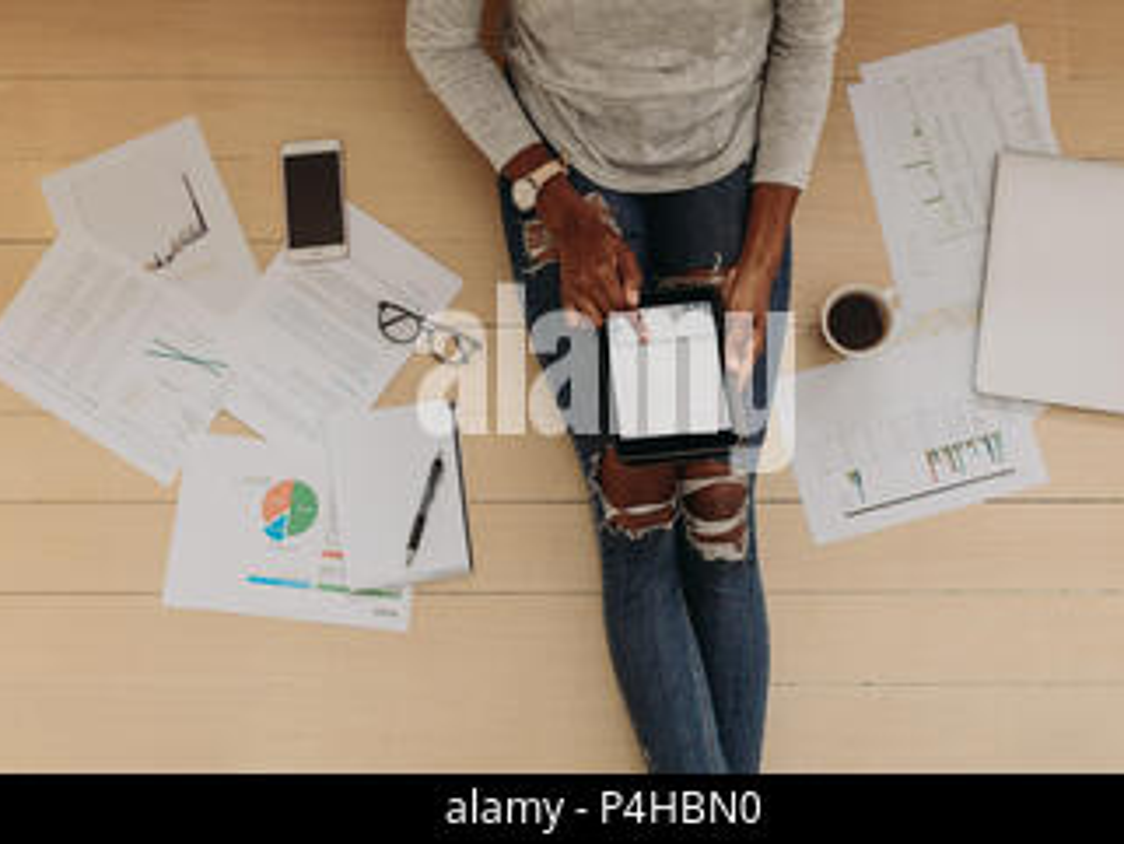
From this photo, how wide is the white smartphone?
7 centimeters
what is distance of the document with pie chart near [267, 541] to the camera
140 centimeters
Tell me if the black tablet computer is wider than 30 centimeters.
no
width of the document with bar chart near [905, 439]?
28 centimeters
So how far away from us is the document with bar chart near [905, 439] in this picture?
142 centimeters
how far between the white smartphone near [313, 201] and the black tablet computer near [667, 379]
52 centimeters
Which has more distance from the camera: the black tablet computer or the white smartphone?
the white smartphone
